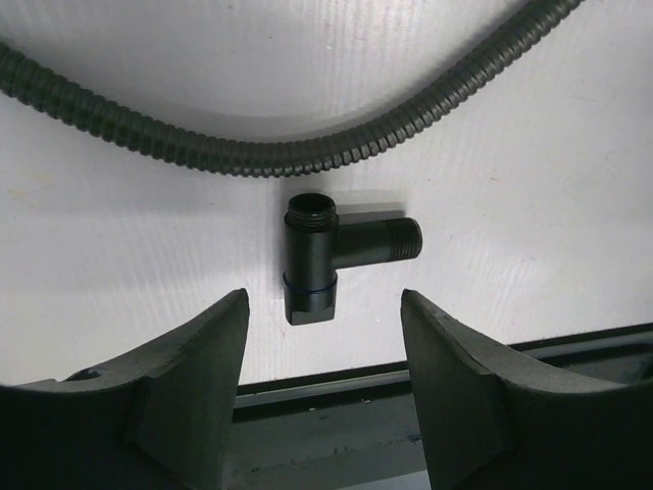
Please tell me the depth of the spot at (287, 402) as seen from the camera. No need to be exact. 26 cm
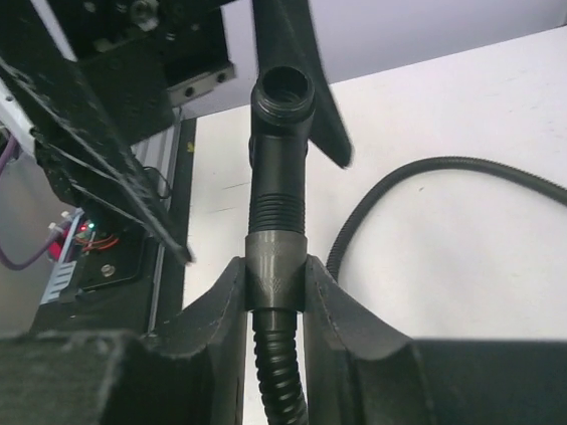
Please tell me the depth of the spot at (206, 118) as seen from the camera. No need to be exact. 68 cm
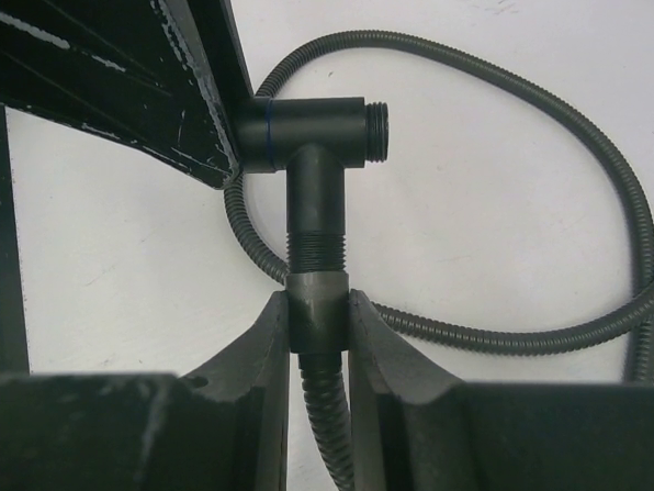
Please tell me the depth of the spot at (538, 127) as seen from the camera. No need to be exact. 35 cm
